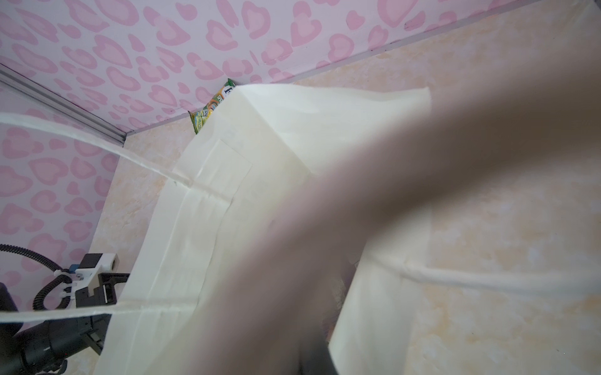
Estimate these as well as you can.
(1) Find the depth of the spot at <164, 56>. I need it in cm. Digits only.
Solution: 48.6
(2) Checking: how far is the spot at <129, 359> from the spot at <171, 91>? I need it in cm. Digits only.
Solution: 61.7
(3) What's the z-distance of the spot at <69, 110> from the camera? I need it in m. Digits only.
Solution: 0.621
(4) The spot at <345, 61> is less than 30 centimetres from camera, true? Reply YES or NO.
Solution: NO
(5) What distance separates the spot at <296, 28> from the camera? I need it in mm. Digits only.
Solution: 425
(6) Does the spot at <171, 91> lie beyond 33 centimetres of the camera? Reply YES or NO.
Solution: YES
